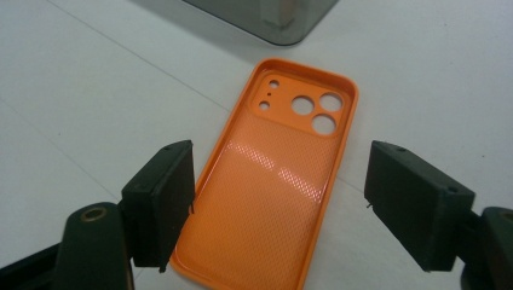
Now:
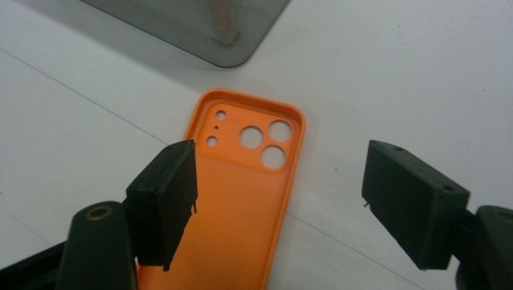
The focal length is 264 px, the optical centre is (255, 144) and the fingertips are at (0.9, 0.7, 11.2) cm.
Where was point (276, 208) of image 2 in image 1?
[326, 171]
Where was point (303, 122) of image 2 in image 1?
[355, 95]
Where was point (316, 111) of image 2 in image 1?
[365, 89]
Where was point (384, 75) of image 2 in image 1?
[432, 64]
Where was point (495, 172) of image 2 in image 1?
out of view
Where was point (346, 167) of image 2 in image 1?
[396, 140]
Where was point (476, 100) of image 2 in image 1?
out of view
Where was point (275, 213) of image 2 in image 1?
[325, 175]
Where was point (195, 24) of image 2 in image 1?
[253, 9]
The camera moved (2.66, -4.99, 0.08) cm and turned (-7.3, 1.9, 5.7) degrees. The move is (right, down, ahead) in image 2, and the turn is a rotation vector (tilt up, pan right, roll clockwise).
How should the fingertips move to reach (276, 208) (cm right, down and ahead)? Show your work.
Same point in image 1: (326, 171)
Lens distortion: small
With the camera's turn undone = (326, 171) rotated by (7.3, -1.9, -5.7) degrees = (317, 131)
Parallax in y = 131 - 208 = -77 px
Pixels from centre = 131 - 144 = -13 px
Depth = (focal length * move down - pixels from centre * move ahead) / parallax = (264 * (-4.99) - (-13) * 0.08) / (-77) = (-1317.36 - (-1.04)) / (-77) = -1316.32 / (-77) = 17.1 cm
Right of the camera = (x - centre x) * depth / focal length = (276 - 255) * 17.1 / 264 = 1.4 cm
Down from the camera = (y - centre y) * depth / focal length = (208 - 144) * 17.1 / 264 = 4.1 cm
From the fingertips = (right, down, depth) - fingertips = (1.4, 4.1, 17.1) - (0.9, 0.7, 11.2) = (0.5, 3.4, 5.9) cm
If I closed now, would that point be between the fingertips? no
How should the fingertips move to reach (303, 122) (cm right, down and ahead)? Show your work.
Same point in image 1: (355, 95)
Lens distortion: small
With the camera's turn undone = (355, 95) rotated by (7.3, -1.9, -5.7) degrees = (341, 50)
Parallax in y = 50 - 122 = -72 px
Pixels from centre = 50 - 144 = -94 px
Depth = (focal length * move down - pixels from centre * move ahead) / parallax = (264 * (-4.99) - (-94) * 0.08) / (-72) = (-1317.36 - (-7.52)) / (-72) = -1309.84 / (-72) = 18.2 cm
Right of the camera = (x - centre x) * depth / focal length = (303 - 255) * 18.2 / 264 = 3.3 cm
Down from the camera = (y - centre y) * depth / focal length = (122 - 144) * 18.2 / 264 = -1.5 cm
From the fingertips = (right, down, depth) - fingertips = (3.3, -1.5, 18.2) - (0.9, 0.7, 11.2) = (2.4, -2.2, 7.0) cm
If I closed now, would that point be between the fingertips? no
